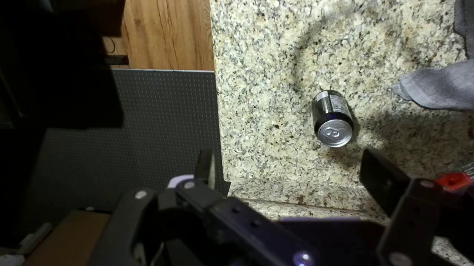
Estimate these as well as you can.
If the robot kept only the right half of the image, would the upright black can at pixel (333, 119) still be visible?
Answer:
yes
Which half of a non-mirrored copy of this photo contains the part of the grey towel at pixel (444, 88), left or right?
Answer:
right
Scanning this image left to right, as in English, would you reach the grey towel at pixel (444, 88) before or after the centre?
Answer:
after
